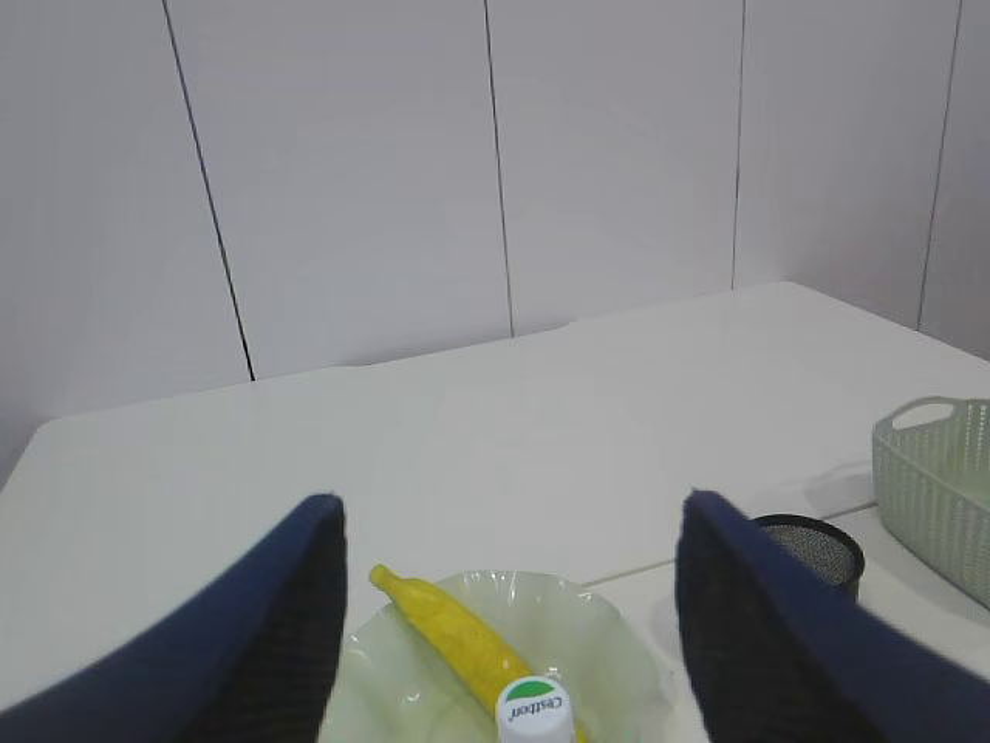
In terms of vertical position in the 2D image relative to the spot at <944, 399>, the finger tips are further down.
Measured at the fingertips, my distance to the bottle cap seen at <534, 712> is 0.23 meters.
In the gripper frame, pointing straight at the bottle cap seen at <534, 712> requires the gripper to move down.
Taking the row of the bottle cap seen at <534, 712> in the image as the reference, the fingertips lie above it.
